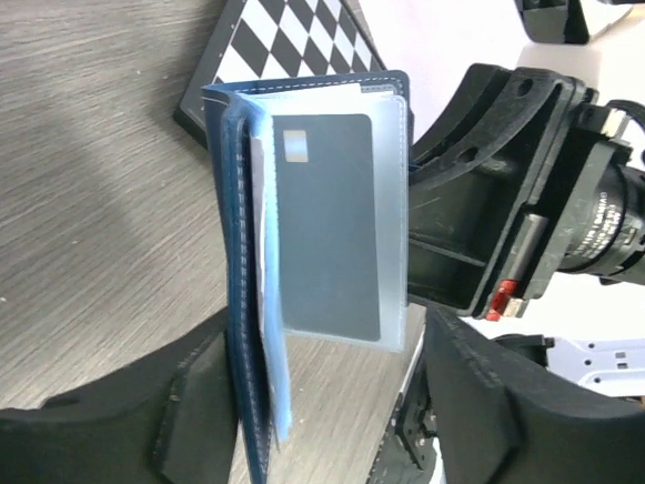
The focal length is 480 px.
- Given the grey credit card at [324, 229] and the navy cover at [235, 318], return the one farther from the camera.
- The grey credit card lies farther out.
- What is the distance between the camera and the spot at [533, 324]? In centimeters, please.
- That's 81.3 centimeters.
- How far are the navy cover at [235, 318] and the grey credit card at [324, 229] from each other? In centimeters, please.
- Roughly 4.1 centimeters.
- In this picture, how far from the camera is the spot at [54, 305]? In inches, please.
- 9.3 inches.
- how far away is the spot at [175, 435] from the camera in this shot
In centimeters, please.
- Around 8.1 centimeters.
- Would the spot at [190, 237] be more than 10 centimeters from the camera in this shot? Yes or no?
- yes
